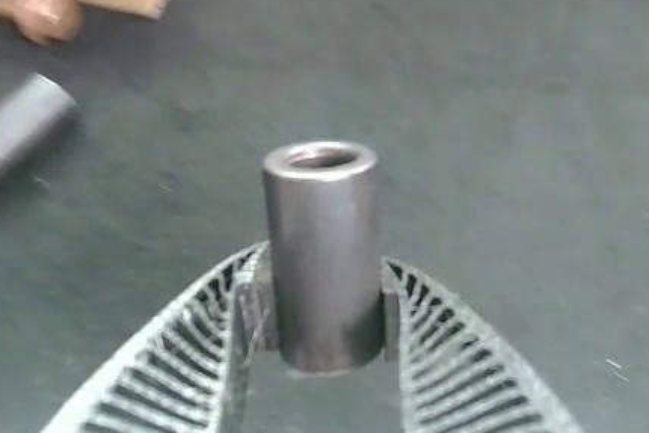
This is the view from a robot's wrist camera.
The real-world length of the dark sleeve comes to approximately 39 millimetres.
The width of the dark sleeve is 18 millimetres.
